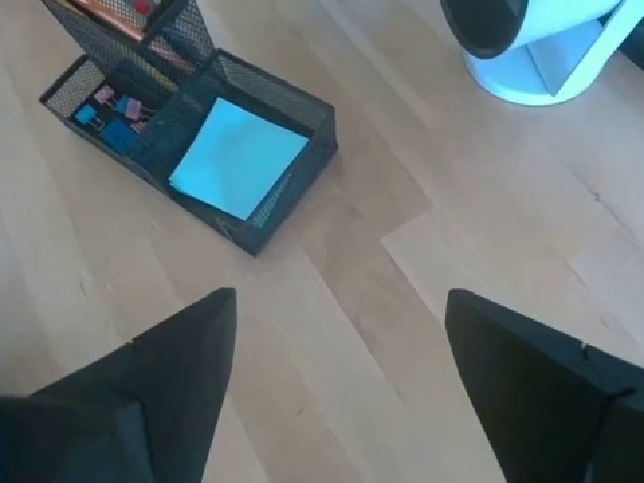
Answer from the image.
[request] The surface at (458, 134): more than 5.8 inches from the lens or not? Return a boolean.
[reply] true
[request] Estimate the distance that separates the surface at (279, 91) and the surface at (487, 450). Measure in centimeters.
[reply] approx. 26.4 centimeters
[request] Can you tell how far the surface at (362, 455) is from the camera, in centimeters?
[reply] approx. 26.1 centimeters
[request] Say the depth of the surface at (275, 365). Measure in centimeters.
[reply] approx. 28.1 centimeters
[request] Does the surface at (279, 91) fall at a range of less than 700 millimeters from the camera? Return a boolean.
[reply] true
